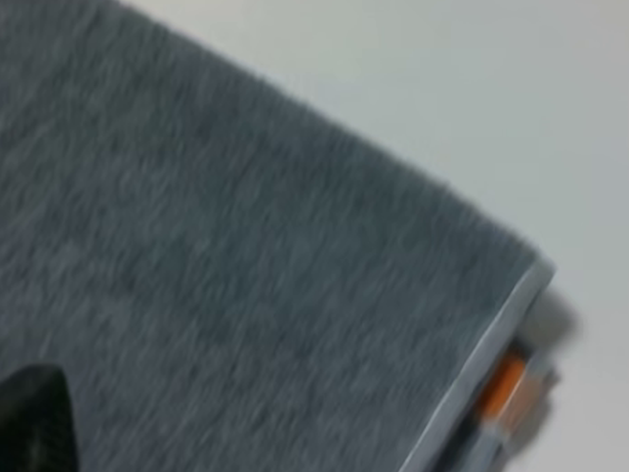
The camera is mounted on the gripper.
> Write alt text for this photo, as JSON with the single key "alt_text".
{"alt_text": "Blurry close-up of a fuzzy dark grey-blue item with a pale edge on a white surface, with a small orange and grey object at the lower right."}
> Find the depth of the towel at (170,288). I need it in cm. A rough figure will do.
22 cm.
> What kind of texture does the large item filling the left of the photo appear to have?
It looks soft and fuzzy, like felt or towelling.
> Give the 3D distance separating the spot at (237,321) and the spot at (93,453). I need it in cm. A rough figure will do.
5 cm.
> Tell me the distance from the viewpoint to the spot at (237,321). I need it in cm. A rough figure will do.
21 cm.
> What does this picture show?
A blurry close-up shows a dark grey-blue, fuzzy cloth-like item with a pale edge on a white surface, with a small orange and grey object partly visible beside it.
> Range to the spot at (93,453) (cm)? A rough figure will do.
21 cm.
